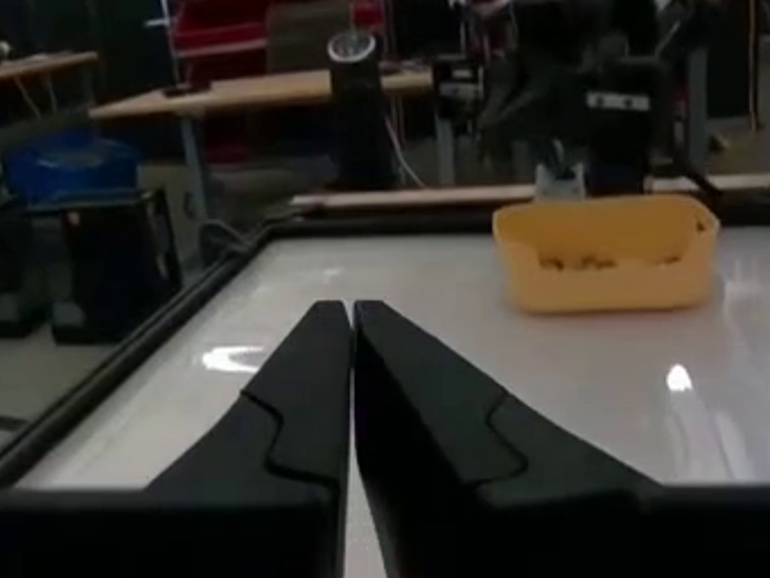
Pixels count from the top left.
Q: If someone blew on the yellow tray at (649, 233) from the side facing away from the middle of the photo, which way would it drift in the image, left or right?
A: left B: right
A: A
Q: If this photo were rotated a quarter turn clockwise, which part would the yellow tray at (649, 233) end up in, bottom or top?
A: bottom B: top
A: A
